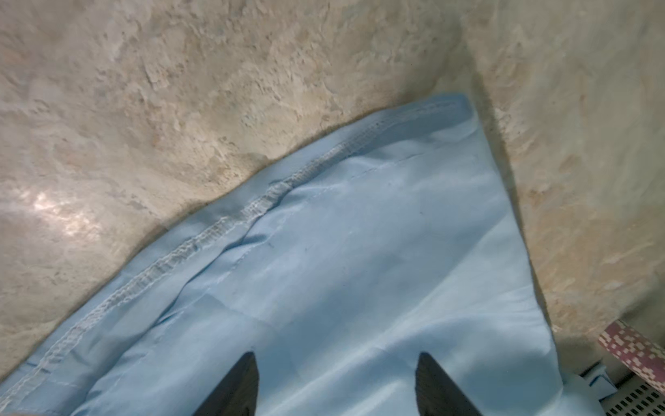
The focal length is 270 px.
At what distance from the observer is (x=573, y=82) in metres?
0.15

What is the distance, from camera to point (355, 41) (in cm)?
10.9

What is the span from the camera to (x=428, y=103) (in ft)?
0.42

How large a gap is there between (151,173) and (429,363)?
0.387 ft

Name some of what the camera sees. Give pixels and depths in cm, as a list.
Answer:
- stitched hem [222,229]: 12.1 cm

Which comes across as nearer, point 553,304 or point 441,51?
point 441,51

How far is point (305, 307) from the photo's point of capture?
160 mm

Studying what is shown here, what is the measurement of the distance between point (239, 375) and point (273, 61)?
0.329 ft

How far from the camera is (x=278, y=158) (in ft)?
0.39

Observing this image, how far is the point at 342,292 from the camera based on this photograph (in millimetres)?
162

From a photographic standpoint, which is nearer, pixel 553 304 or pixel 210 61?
pixel 210 61

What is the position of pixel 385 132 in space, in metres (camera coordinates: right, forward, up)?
(0.025, 0.126, 0.032)

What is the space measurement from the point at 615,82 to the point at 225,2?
0.22 metres

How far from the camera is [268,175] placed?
0.394 ft

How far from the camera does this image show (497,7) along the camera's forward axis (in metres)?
0.12

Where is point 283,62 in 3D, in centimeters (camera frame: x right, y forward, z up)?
(-1.9, 10.4, 5.2)

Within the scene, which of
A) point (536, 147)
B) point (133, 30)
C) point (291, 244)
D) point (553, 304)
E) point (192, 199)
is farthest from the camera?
point (553, 304)

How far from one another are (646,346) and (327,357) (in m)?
0.39
